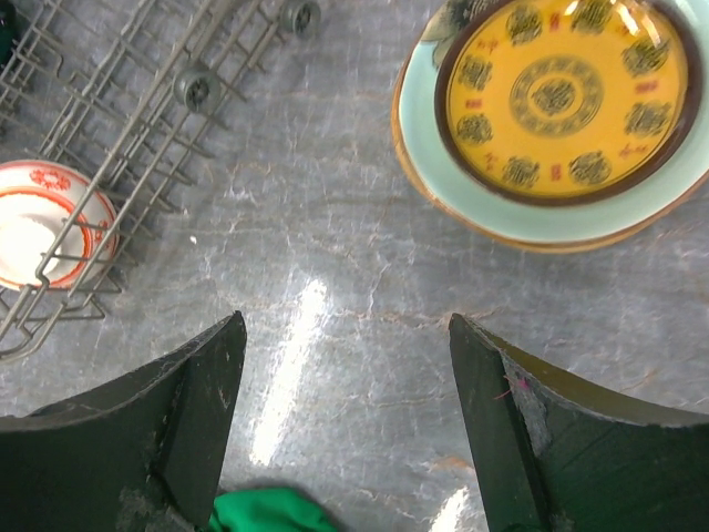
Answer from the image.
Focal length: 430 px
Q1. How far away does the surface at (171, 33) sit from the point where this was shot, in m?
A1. ~0.410 m

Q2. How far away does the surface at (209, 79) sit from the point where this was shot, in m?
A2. ~0.297 m

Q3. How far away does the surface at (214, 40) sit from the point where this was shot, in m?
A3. ~0.394 m

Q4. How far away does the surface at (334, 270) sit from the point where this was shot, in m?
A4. ~0.338 m

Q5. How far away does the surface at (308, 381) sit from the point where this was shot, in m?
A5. ~0.335 m

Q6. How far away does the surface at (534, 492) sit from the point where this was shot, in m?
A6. ~0.083 m

